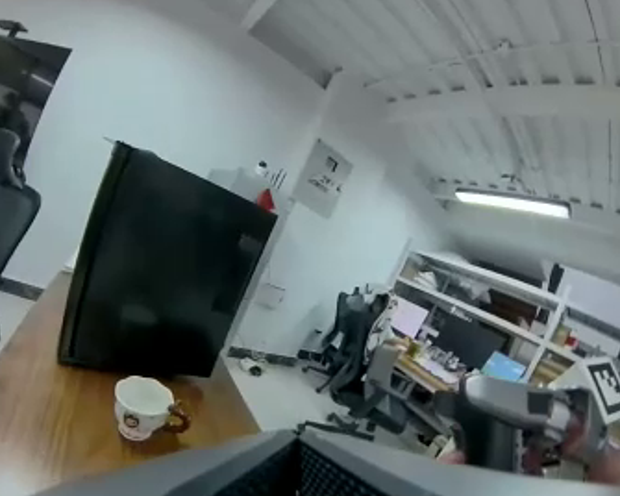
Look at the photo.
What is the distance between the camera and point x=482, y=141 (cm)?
The camera sees point x=482, y=141 at a depth of 256.5 centimeters.
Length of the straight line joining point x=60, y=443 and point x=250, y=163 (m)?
As the crow flies, point x=60, y=443 to point x=250, y=163 is 2.310 meters.
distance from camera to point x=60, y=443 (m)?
From where the picture was taken, point x=60, y=443 is about 0.273 meters away.
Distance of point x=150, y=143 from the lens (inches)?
The z-distance from the camera to point x=150, y=143 is 74.3 inches.
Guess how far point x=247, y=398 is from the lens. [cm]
From the lens, point x=247, y=398 is about 185.2 centimeters away.
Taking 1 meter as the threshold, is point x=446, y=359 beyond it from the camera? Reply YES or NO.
YES.
